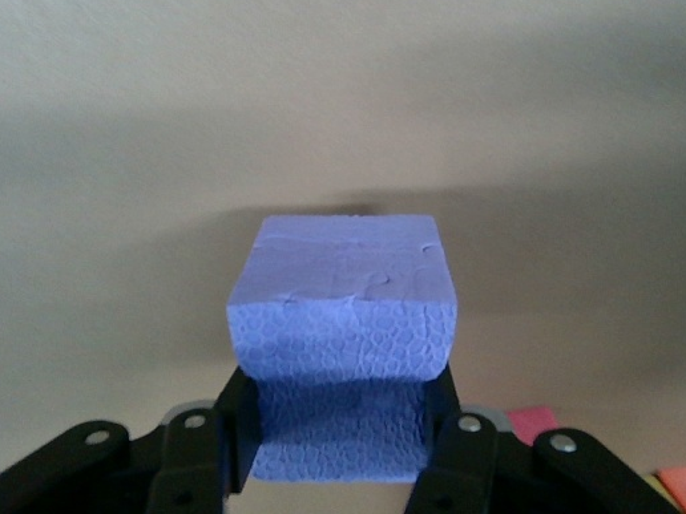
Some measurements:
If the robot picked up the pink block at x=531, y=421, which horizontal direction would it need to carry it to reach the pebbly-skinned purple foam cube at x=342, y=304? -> left
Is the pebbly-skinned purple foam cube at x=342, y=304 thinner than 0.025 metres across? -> nope
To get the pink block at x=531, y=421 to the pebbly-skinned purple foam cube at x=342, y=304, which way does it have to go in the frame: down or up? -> up
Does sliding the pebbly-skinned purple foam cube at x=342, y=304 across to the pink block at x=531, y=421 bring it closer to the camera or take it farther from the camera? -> farther
